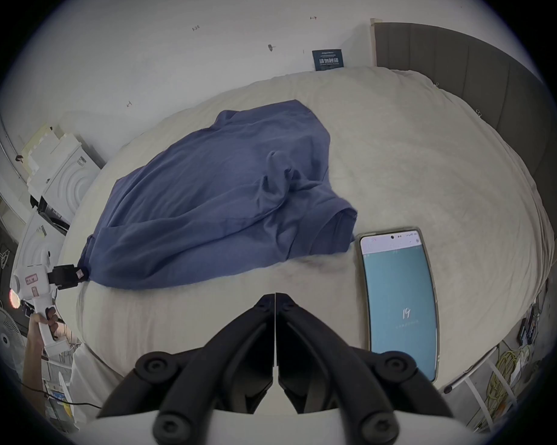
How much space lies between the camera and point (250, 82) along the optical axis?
762 mm

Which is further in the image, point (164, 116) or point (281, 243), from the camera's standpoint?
point (164, 116)

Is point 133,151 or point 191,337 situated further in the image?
point 133,151

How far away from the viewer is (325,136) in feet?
0.805

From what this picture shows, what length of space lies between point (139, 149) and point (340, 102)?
821mm

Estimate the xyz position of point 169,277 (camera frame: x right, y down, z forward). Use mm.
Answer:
(-134, 68, 178)

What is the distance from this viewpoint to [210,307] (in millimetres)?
161

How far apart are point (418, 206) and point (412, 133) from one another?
173mm

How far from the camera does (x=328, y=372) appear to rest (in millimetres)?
43

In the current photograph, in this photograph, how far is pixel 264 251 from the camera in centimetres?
17.4

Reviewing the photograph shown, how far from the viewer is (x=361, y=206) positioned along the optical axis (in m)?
0.183

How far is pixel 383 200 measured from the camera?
0.590 ft

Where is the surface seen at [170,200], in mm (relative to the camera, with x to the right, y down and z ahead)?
(-195, -40, 269)

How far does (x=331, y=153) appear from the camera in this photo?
0.773 ft

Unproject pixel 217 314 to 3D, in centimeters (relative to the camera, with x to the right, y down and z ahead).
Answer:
(-6.4, 9.6, 15.6)

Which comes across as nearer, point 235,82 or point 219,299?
point 219,299

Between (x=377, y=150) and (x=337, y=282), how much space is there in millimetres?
206

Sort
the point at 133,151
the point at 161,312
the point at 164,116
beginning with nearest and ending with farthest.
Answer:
1. the point at 161,312
2. the point at 133,151
3. the point at 164,116

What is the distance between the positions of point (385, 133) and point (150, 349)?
49.1 cm

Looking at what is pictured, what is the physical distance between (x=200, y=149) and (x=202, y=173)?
0.257 ft

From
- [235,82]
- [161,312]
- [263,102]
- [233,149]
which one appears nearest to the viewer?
[161,312]

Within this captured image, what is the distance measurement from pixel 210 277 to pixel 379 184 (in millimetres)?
233

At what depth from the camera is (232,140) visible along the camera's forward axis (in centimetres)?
30.2
